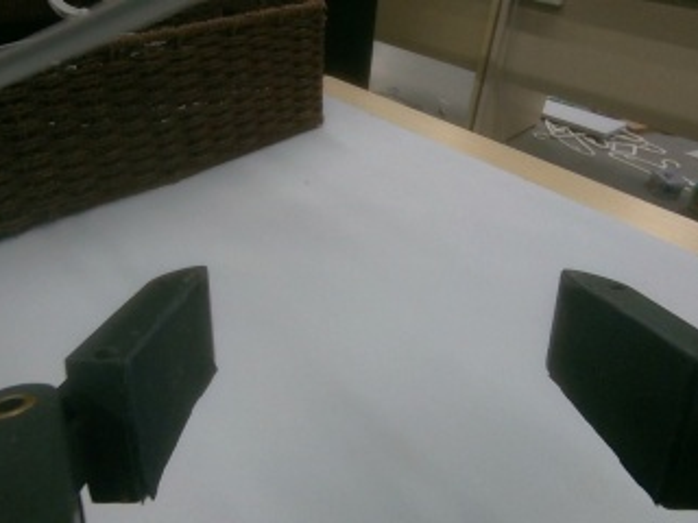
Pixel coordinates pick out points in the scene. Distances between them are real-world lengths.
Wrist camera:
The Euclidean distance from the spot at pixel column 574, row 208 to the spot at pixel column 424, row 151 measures fifteen centimetres.
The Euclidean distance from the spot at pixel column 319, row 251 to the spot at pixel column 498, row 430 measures seventeen centimetres.
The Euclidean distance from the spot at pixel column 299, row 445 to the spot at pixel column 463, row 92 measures one hundred ninety centimetres.
